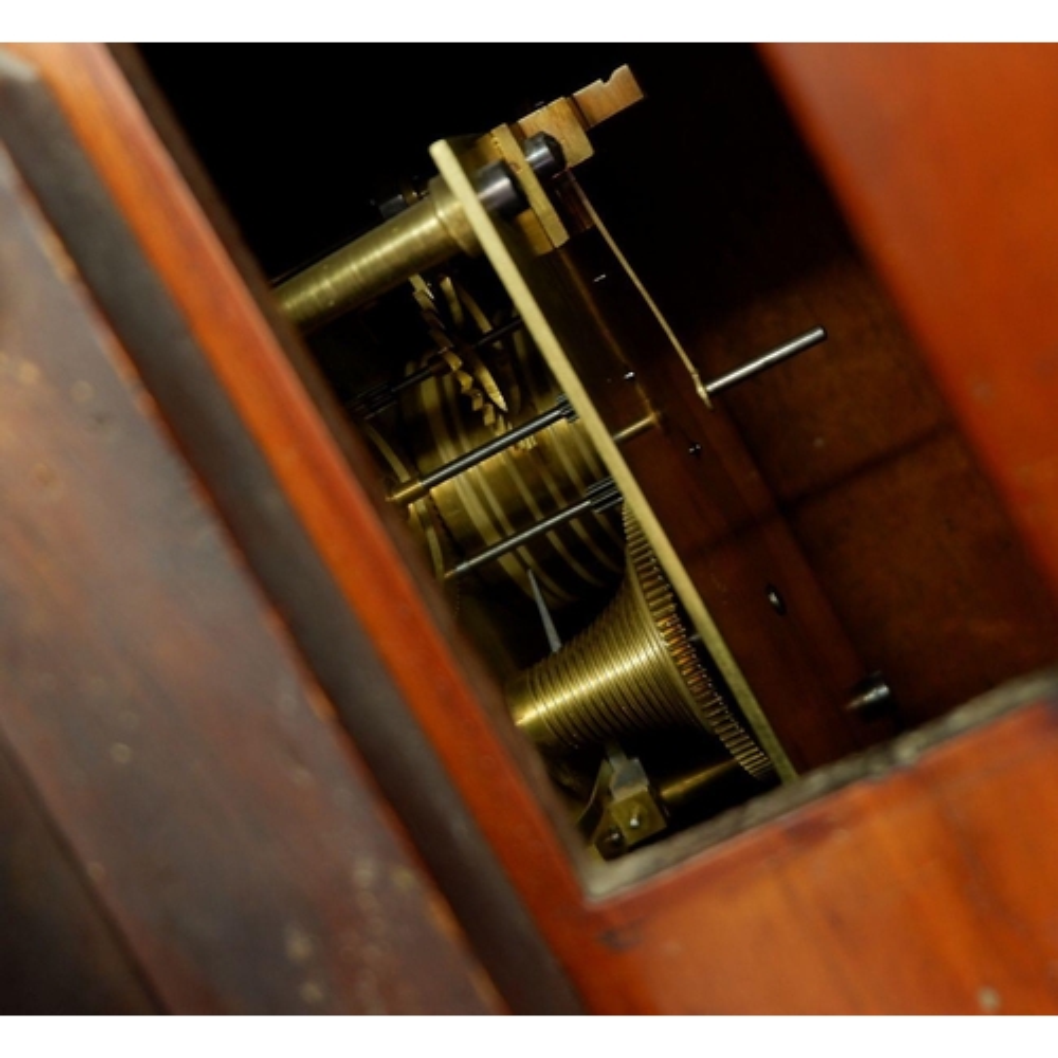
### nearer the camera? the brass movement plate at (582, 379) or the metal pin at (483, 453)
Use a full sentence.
Looking at the brass movement plate at (582, 379) and the metal pin at (483, 453), what sits nearer the lens is the brass movement plate.

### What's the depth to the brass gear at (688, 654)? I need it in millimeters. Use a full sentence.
Seen from the camera, the brass gear at (688, 654) lies at a depth of 413 millimeters.

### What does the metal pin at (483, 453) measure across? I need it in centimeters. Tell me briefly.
For the metal pin at (483, 453), the width is 0.3 centimeters.

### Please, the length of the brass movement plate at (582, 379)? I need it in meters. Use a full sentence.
Lengthwise, the brass movement plate at (582, 379) comes in at around 0.151 meters.

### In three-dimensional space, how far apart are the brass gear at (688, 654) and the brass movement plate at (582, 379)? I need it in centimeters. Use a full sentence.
The brass gear at (688, 654) and the brass movement plate at (582, 379) sit about 9.3 centimeters from each other.

